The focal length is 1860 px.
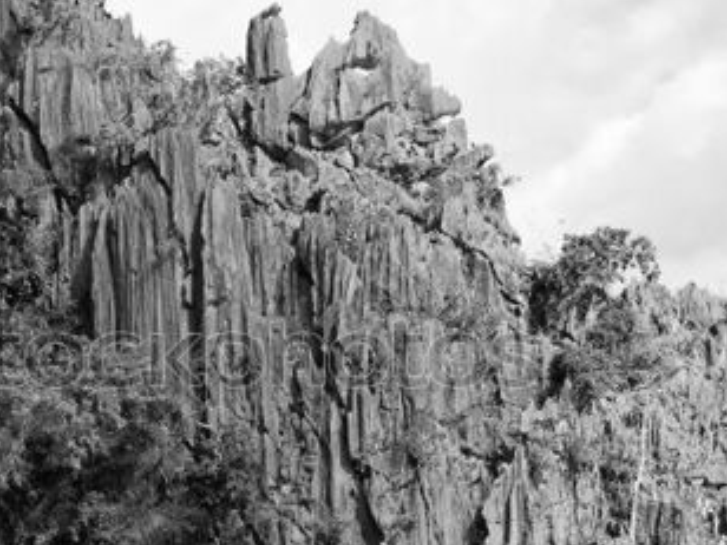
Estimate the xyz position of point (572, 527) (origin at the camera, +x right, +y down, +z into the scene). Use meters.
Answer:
(5.53, 6.77, 49.86)

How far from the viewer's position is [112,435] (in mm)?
48505

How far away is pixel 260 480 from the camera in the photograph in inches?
1939

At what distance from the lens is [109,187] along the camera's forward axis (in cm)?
5500

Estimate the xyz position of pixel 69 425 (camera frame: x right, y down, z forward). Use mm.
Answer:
(-7575, 3956, 47577)

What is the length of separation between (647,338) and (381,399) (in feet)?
35.6

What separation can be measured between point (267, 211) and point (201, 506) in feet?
31.4

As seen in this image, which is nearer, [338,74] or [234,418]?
[234,418]

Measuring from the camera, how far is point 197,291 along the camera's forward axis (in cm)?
5149

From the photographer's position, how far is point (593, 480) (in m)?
50.4

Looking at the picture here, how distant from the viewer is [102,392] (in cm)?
4829

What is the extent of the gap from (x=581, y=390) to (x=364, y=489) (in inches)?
279

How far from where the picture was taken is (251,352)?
166 feet

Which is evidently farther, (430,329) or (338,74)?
(338,74)

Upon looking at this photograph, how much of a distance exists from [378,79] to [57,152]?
12787mm

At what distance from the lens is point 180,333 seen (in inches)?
2013

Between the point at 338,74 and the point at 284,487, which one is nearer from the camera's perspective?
the point at 284,487

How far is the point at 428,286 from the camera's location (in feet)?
172

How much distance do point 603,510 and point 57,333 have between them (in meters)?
15.7

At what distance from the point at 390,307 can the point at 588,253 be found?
32.1 feet

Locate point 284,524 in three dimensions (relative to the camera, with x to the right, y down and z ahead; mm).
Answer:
(-2078, 6691, 49134)
